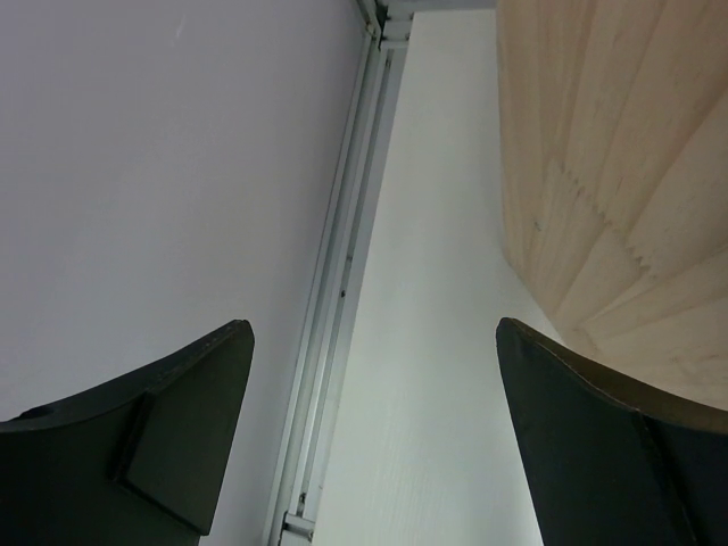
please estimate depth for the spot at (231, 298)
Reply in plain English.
About 16.4 inches.
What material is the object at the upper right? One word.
Wood
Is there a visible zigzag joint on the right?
Yes, a zigzag joint line is visible there.
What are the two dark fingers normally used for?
They are used for gripping and holding objects.
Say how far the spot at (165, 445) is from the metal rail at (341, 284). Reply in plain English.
17.4 inches or so.
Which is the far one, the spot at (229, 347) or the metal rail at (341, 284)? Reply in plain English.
the metal rail at (341, 284)
